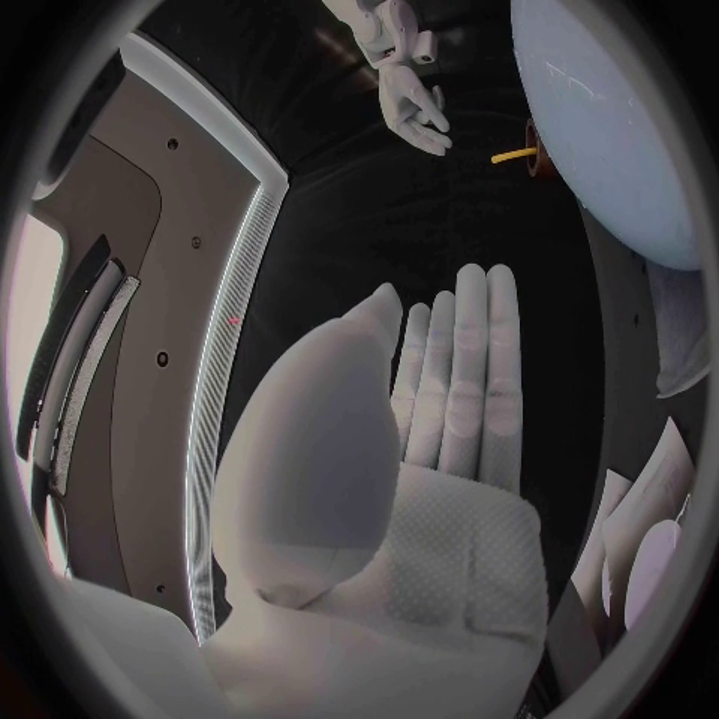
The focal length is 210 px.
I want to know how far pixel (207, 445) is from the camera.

1.068 metres

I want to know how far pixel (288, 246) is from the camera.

1.139 metres

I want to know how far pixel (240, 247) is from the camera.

1.135 metres

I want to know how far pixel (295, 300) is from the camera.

1.000 metres

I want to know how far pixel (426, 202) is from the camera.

0.716 metres

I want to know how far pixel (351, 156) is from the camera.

1.013 metres

